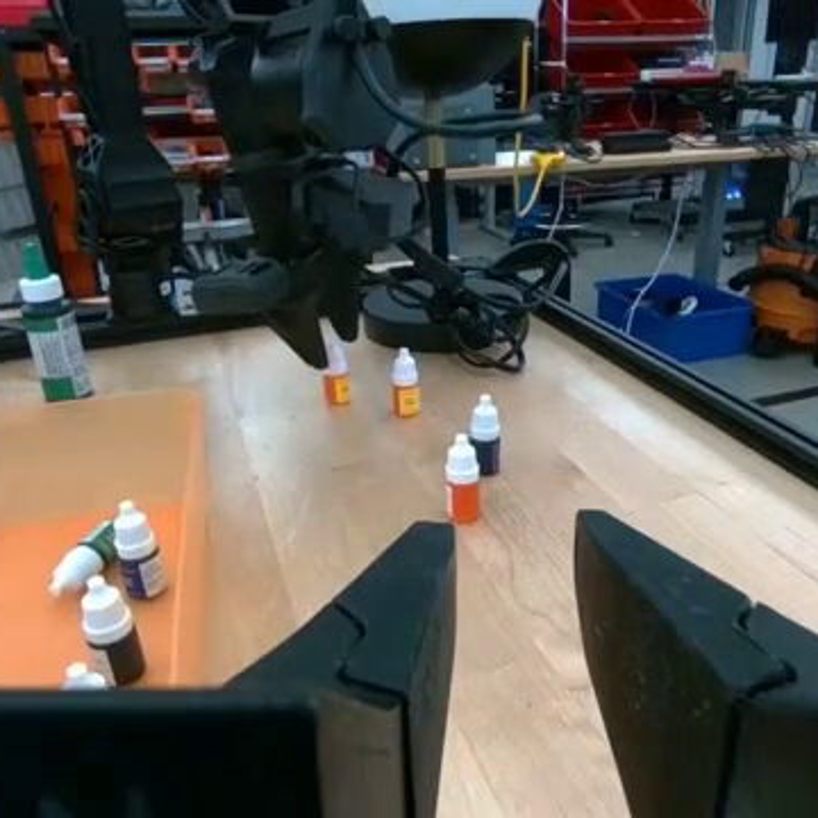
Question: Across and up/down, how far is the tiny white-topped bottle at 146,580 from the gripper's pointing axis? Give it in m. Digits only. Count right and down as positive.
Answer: [-0.152, 0.140]

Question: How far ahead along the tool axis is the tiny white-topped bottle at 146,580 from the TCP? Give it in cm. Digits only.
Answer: 20.0

